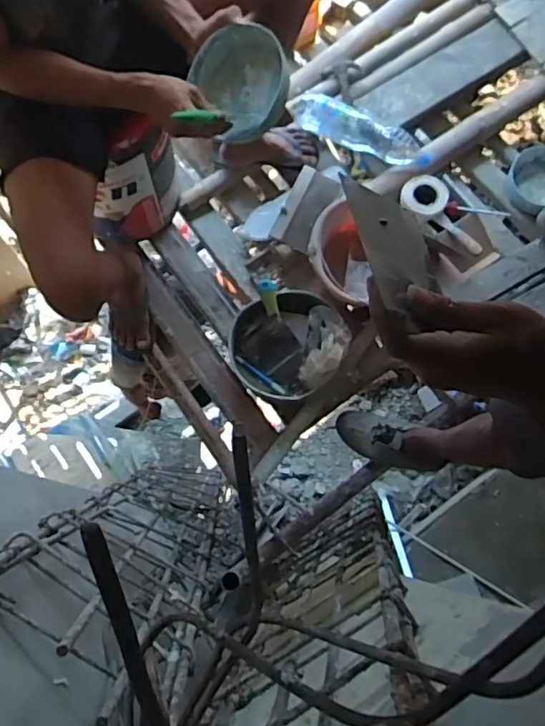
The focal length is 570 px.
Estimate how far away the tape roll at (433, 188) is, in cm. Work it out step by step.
Endpoints: (400, 196), (449, 196)
True span ≈ 11.4 cm
Apparent span = 449 - 400 = 49 px
Depth = focal length * true span / apparent span = 570 * 11.4 / 49 = 132.6 cm
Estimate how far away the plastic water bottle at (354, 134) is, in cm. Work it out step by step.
Endpoints: (291, 103), (414, 159)
True span ≈ 32.2 cm
Apparent span = sqrt((414 - 291)^2 + (159 - 103)^2) = 135 px
Depth = focal length * true span / apparent span = 570 * 32.2 / 135 = 136.0 cm
